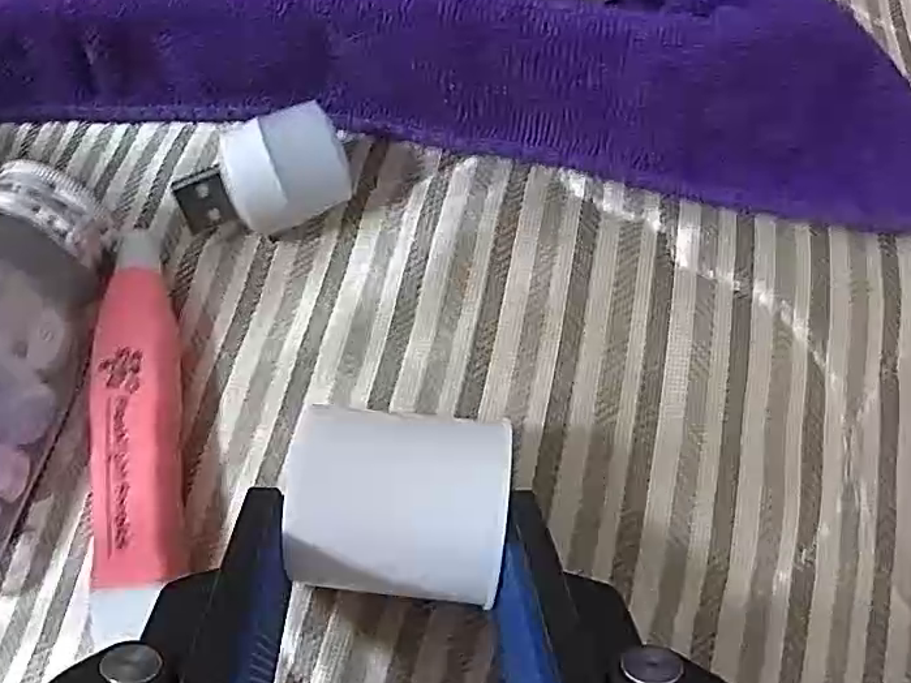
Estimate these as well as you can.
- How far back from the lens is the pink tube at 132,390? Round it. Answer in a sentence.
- In this image, the depth of the pink tube at 132,390 is roughly 14 cm.
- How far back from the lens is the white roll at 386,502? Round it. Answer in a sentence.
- In this image, the depth of the white roll at 386,502 is roughly 11 cm.
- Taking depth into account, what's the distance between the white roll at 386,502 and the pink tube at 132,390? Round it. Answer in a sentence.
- The real-world distance between the white roll at 386,502 and the pink tube at 132,390 is approximately 6 cm.
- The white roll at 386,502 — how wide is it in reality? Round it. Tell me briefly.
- For the white roll at 386,502, the width is 3 cm.
